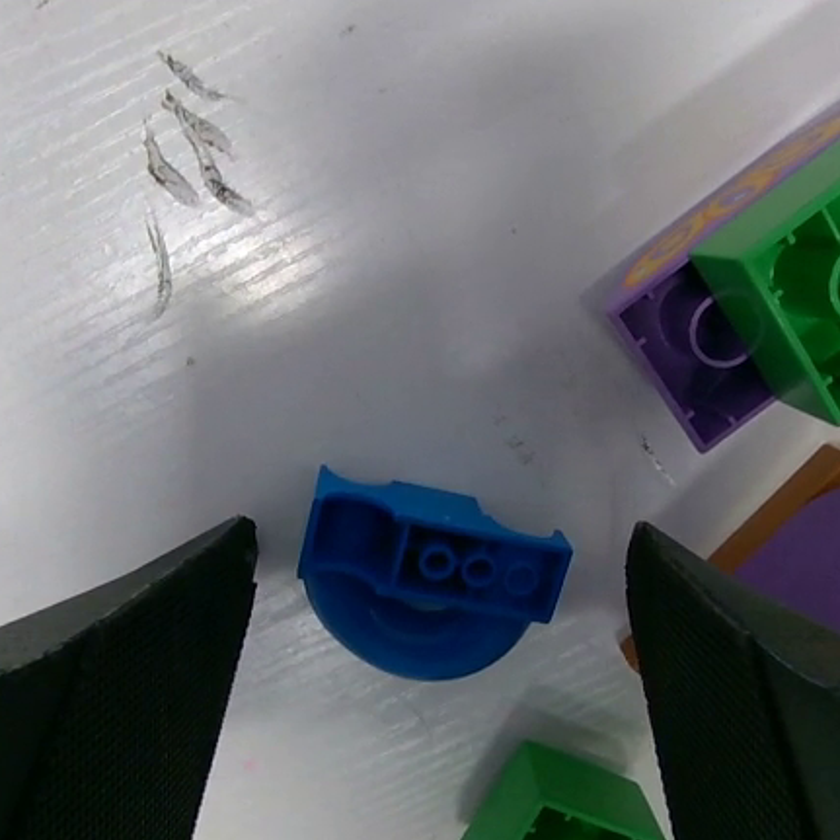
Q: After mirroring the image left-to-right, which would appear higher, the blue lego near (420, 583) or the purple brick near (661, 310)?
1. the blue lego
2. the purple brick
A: 2. the purple brick
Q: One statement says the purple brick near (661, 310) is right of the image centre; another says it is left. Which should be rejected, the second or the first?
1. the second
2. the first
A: 1. the second
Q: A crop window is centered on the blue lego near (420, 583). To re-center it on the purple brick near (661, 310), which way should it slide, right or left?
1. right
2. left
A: 1. right
